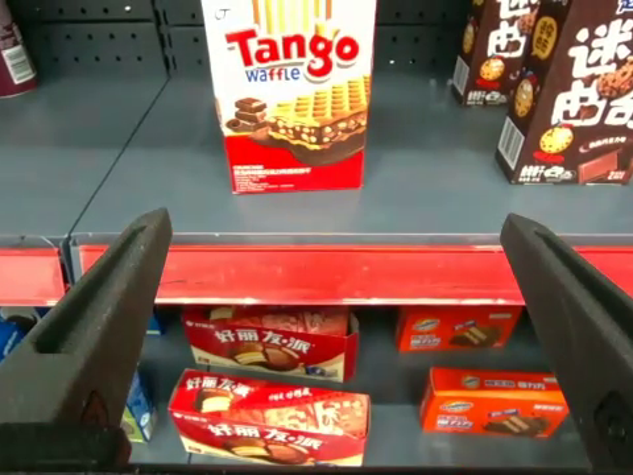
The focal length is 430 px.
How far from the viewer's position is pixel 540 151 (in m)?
0.33

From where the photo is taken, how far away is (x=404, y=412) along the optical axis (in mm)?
629

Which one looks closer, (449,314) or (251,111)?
(251,111)

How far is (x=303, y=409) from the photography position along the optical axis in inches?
20.23

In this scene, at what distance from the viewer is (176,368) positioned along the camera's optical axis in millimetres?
653

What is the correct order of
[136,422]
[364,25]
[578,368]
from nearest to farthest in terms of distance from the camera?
[578,368] → [364,25] → [136,422]

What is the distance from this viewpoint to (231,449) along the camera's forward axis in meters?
0.54

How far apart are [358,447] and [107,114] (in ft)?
1.50

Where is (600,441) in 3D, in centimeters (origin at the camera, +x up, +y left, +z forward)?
(-3.8, -5.3, 8.1)

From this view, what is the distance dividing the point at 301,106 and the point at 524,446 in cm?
56.4

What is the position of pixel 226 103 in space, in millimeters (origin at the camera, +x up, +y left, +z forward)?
(88, 59, 284)

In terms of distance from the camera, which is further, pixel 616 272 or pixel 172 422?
pixel 172 422

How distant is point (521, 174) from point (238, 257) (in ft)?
0.75

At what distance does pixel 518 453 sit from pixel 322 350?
0.978 ft

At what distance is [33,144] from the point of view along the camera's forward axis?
379 millimetres

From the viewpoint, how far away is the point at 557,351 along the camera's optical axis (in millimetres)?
96

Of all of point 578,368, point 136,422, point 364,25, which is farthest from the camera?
point 136,422

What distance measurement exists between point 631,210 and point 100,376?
0.37 meters

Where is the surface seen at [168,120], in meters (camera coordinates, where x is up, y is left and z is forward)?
(0.115, 0.146, 0.424)

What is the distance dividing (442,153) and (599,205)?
12.4 cm

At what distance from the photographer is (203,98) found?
0.46 meters

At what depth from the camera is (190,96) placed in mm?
459
